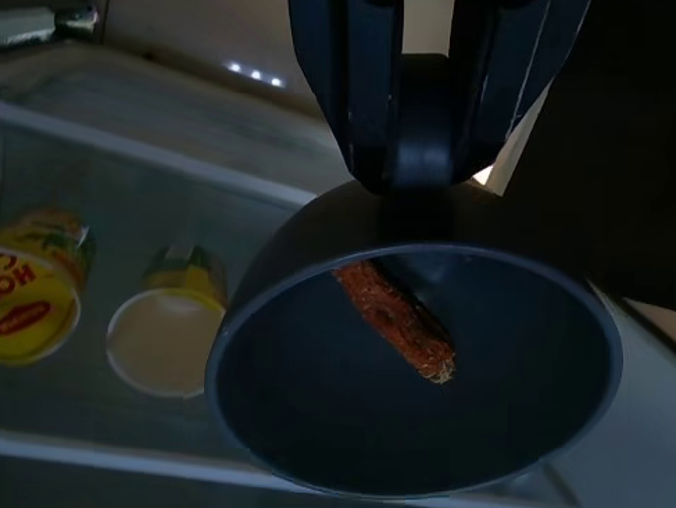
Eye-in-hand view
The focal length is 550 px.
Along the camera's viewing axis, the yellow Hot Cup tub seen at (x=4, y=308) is 32.0 centimeters out.
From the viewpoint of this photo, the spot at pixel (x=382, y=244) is 8.4 centimeters away.
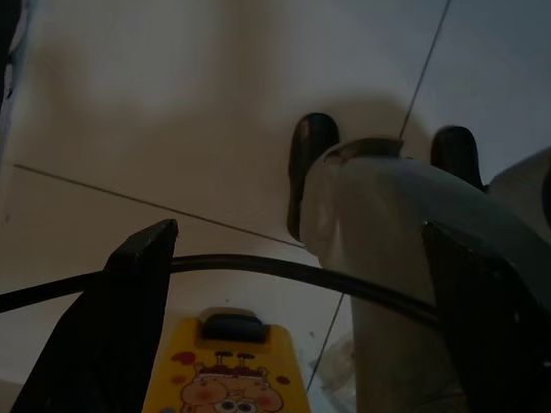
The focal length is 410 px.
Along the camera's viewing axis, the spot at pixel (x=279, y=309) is 64.6 centimeters out.
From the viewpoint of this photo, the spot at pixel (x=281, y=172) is 59.3 centimeters away.
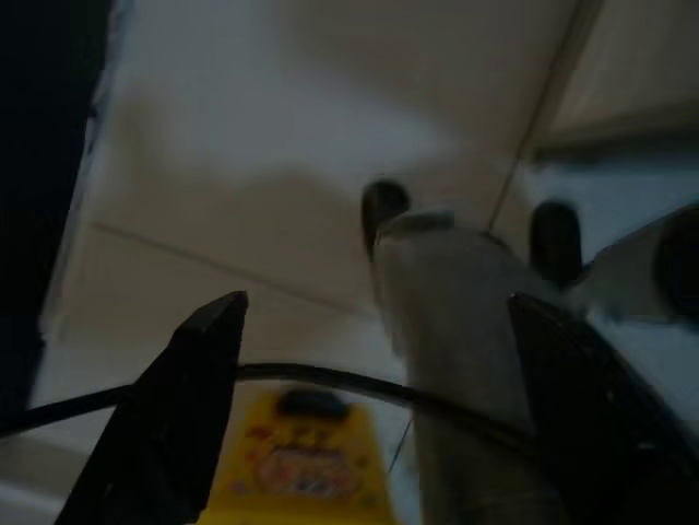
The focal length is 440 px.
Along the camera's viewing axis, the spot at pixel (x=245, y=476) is 44.1 centimeters out.
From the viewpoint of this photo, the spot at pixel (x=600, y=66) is 55.7 centimeters away.
